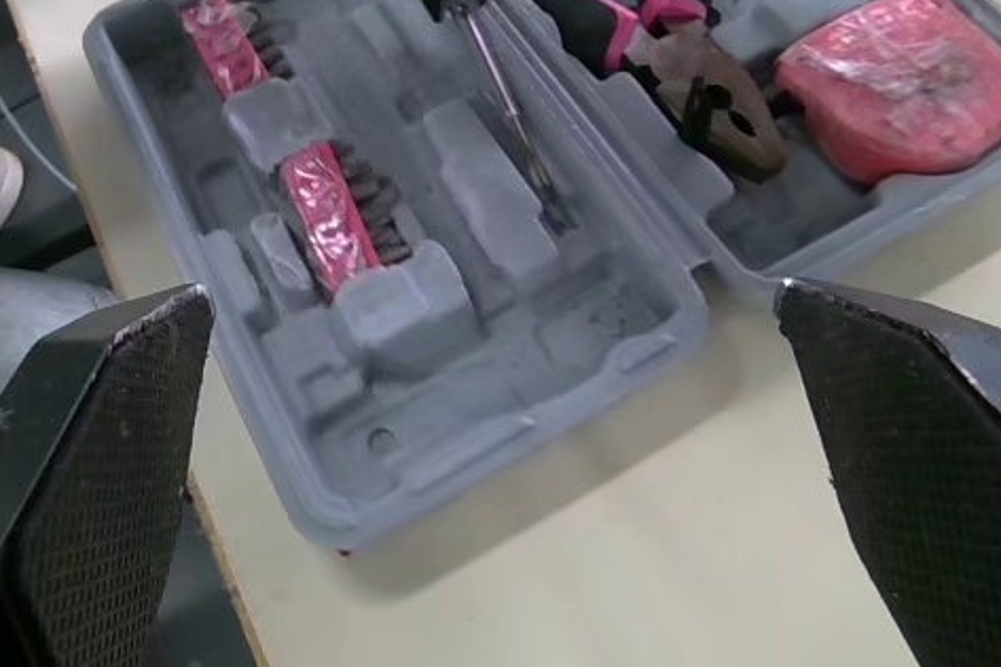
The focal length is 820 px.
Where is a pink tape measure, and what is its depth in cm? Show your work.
Position in the image: (900, 83)
Endpoints: (820, 145), (990, 34)
Size in pixels = √((990 - 820)² + (145 - 34)²) = 203 px
Actual size ≈ 6.0 cm
Depth = focal length × actual size / size in pixels = 820 × 6.0 / 203 = 24.2 cm
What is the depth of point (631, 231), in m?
0.223
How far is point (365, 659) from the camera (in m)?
0.202
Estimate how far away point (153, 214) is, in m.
0.267
